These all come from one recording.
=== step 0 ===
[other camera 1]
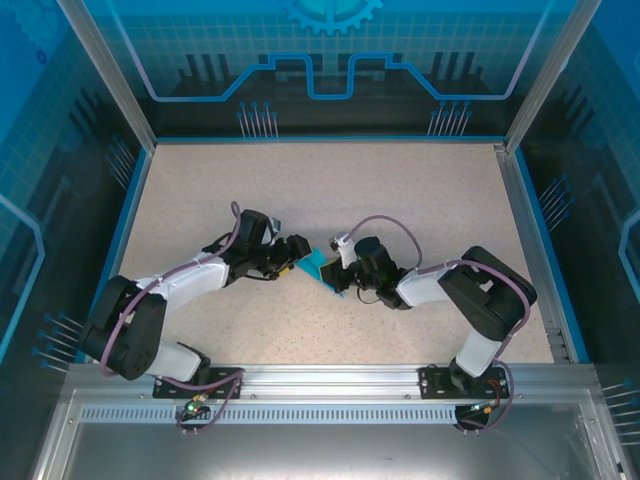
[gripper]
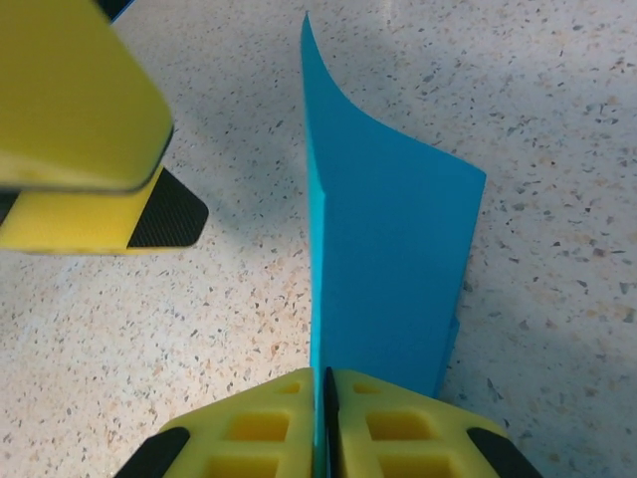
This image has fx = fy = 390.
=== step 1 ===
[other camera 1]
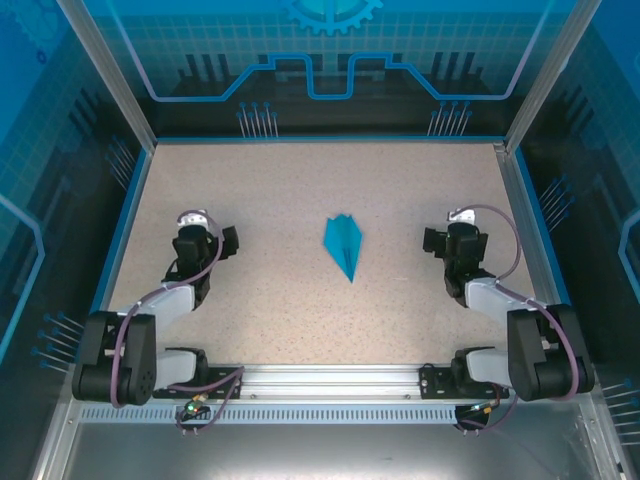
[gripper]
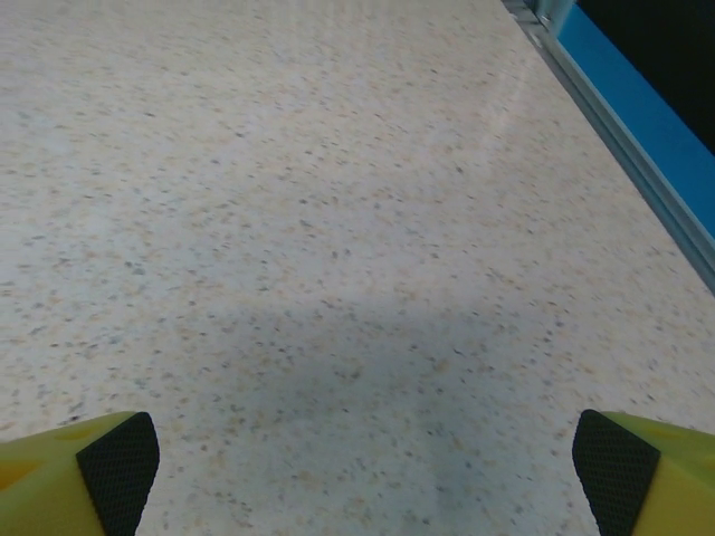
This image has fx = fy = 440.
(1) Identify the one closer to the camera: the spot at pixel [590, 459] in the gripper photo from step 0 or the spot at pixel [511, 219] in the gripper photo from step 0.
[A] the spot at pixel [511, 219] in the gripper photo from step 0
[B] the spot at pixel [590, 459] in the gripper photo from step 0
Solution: B
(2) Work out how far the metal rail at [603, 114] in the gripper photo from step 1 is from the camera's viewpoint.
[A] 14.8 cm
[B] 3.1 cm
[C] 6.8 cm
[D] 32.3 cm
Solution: D
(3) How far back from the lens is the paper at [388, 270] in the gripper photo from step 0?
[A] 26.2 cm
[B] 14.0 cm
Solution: B
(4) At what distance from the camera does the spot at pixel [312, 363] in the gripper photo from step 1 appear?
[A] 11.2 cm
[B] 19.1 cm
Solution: B
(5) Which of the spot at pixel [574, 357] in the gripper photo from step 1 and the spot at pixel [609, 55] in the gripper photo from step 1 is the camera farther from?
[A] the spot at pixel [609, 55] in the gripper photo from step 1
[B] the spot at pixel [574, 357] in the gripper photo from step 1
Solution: A
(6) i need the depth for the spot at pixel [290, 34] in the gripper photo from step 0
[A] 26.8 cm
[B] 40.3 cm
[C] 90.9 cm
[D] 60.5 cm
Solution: A
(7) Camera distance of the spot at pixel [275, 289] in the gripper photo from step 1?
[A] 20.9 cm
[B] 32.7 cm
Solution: A
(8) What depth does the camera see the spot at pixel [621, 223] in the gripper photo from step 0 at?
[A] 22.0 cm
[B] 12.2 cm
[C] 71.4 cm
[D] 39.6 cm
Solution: B
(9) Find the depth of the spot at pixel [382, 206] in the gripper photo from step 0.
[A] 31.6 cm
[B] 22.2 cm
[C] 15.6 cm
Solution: C
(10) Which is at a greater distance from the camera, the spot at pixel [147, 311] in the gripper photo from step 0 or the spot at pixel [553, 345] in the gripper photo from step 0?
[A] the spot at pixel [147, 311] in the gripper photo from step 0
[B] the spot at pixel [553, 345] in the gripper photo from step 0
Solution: A
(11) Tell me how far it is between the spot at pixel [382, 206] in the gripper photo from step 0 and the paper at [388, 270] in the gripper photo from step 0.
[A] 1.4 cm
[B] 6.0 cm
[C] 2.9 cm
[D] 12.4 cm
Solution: C
